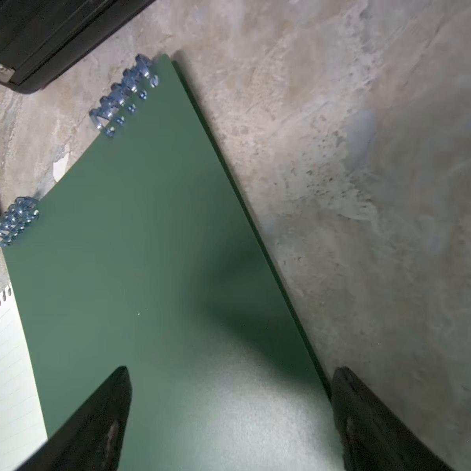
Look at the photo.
- Does the end effector need a leftward or rightward shift to align with the dark green notebook?
- Left
- How far should the end effector advance along its axis to be level with the dark green notebook?
- Approx. 5.4 cm
